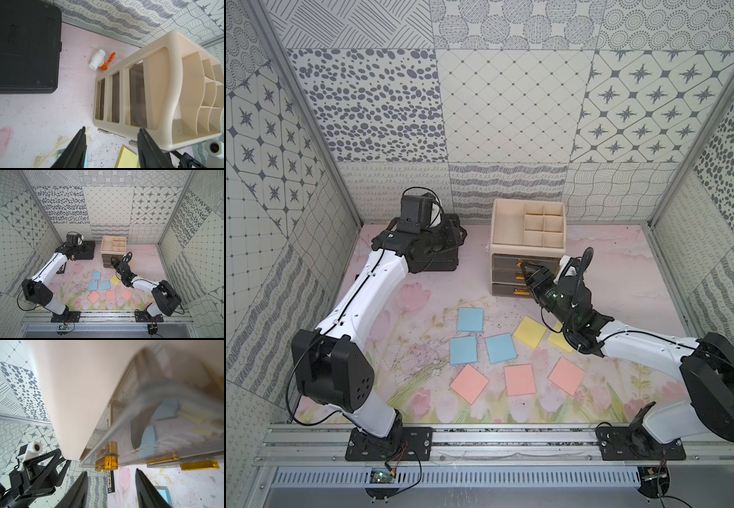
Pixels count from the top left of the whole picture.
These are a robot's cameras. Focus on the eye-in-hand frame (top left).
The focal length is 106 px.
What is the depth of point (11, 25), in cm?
23.4
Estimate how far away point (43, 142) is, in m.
0.266
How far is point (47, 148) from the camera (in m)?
0.267
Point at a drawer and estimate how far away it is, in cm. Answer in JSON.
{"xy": [159, 84], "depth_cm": 16.5}
